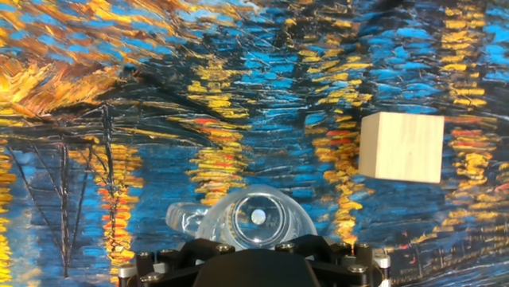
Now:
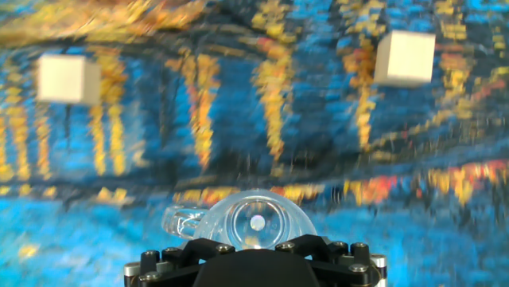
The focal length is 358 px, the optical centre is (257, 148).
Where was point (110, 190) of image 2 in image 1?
out of view
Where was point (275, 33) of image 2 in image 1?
[220, 106]
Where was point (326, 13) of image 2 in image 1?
[289, 78]
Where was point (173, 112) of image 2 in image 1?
[79, 223]
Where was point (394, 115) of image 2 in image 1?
[388, 220]
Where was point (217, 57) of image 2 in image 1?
[138, 145]
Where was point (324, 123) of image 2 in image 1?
hidden
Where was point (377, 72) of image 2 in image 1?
[362, 158]
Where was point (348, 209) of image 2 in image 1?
out of view
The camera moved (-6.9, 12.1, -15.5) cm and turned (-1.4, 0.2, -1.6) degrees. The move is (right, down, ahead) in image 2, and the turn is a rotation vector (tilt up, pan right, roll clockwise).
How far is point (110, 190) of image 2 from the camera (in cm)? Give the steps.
Match in image 1: out of view, so can't triangulate
Depth ≈ 55.3 cm
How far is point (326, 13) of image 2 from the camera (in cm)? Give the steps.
Match in image 1: (289, 78)
Lens distortion: small
With the camera's turn undone = (289, 78) rotated by (1.4, -0.2, 1.6) degrees = (290, 70)
Parallax in y = 70 − 13 = 57 px
Pixels from centre = 70 − 148 = -78 px
Depth = (focal length × move down − pixels from centre × move ahead) ÷ parallax = (358 × 12.1 − (-78) × (-15.5)) ÷ 57 = (4331.8 − 1209) ÷ 57 = 3122.8 ÷ 57 = 54.8 cm
